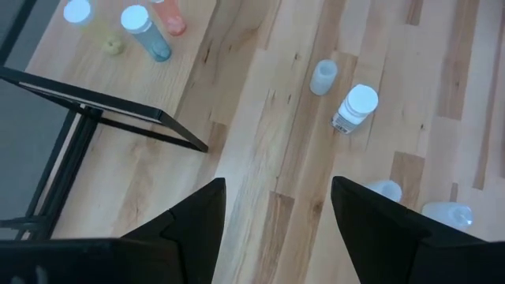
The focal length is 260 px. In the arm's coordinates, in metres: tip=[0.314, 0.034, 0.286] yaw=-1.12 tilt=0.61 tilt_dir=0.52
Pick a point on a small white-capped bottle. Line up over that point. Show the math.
Small white-capped bottle: pixel (325, 73)
Going straight down, the gripper lands at: (272, 205)
Error right in the picture: about 0.080 m
Error up in the picture: about 0.184 m
Picture right, in the arm's axes = (cos(yaw), sin(yaw)) = (cos(-1.12), sin(-1.12)) = (0.436, -0.900)
Picture up, in the arm's axes = (-sin(yaw), cos(yaw)) = (0.900, 0.436)
Move = error right * picture right + error up * picture up = 0.080 * (0.436, -0.900) + 0.184 * (0.900, 0.436) = (0.200, 0.008) m
New position = tip + move = (0.314, 0.034) + (0.200, 0.008) = (0.514, 0.042) m
Distance to move = sqrt(0.200^2 + 0.008^2) = 0.200 m
Lined up before moving (within 0.02 m)? 0.200 >= 0.02, so no
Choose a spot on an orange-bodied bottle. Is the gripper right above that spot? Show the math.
Orange-bodied bottle: pixel (174, 16)
Going straight down, the gripper lands at: (272, 205)
Error right in the picture: about -0.105 m
Error up in the picture: about 0.200 m
Picture right, in the arm's axes = (cos(yaw), sin(yaw)) = (cos(-1.12), sin(-1.12)) = (0.436, -0.900)
Picture up, in the arm's axes = (-sin(yaw), cos(yaw)) = (0.900, 0.436)
Move = error right * picture right + error up * picture up = -0.105 * (0.436, -0.900) + 0.200 * (0.900, 0.436) = (0.134, 0.182) m
New position = tip + move = (0.314, 0.034) + (0.134, 0.182) = (0.448, 0.216) m
Distance to move = sqrt(0.134^2 + 0.182^2) = 0.226 m
Lined up (within 0.02 m)? 0.226 >= 0.02, so no
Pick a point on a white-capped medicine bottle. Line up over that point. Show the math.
White-capped medicine bottle: pixel (360, 102)
Going straight down, the gripper lands at: (272, 205)
Error right in the picture: about 0.116 m
Error up in the picture: about 0.128 m
Picture right, in the arm's axes = (cos(yaw), sin(yaw)) = (cos(-1.12), sin(-1.12)) = (0.436, -0.900)
Picture up, in the arm's axes = (-sin(yaw), cos(yaw)) = (0.900, 0.436)
Move = error right * picture right + error up * picture up = 0.116 * (0.436, -0.900) + 0.128 * (0.900, 0.436) = (0.166, -0.049) m
New position = tip + move = (0.314, 0.034) + (0.166, -0.049) = (0.480, -0.015) m
Distance to move = sqrt(0.166^2 + (-0.049)^2) = 0.173 m
Lined up before moving (within 0.02 m)? 0.173 >= 0.02, so no
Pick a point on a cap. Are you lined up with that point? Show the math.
Cap: pixel (136, 20)
Going straight down, the gripper lands at: (272, 205)
Error right in the picture: about -0.126 m
Error up in the picture: about 0.164 m
Picture right, in the arm's axes = (cos(yaw), sin(yaw)) = (cos(-1.12), sin(-1.12)) = (0.436, -0.900)
Picture up, in the arm's axes = (-sin(yaw), cos(yaw)) = (0.900, 0.436)
Move = error right * picture right + error up * picture up = -0.126 * (0.436, -0.900) + 0.164 * (0.900, 0.436) = (0.093, 0.185) m
New position = tip + move = (0.314, 0.034) + (0.093, 0.185) = (0.407, 0.219) m
Distance to move = sqrt(0.093^2 + 0.185^2) = 0.207 m
Lined up (within 0.02 m)? 0.207 >= 0.02, so no
